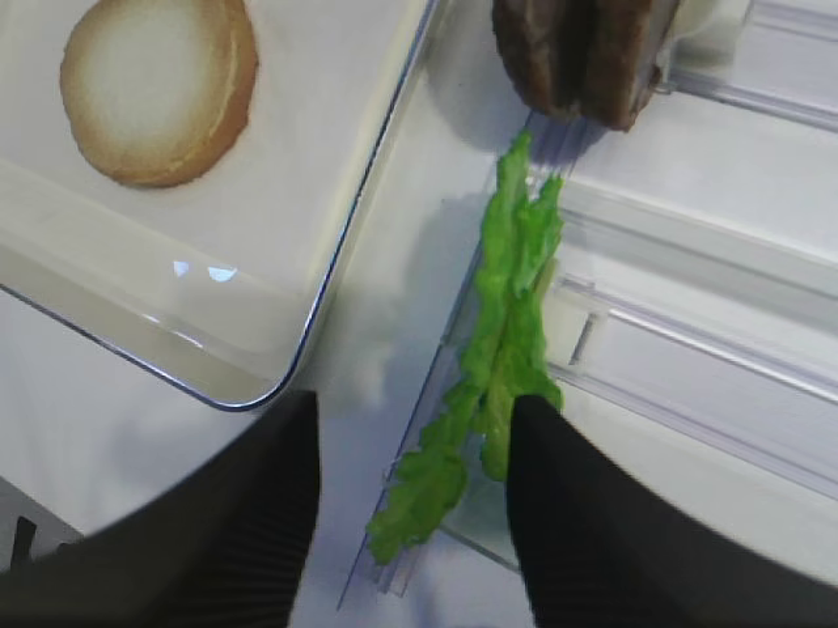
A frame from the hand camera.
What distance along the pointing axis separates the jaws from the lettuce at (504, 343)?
27 millimetres.
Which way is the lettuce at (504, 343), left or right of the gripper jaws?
Right.
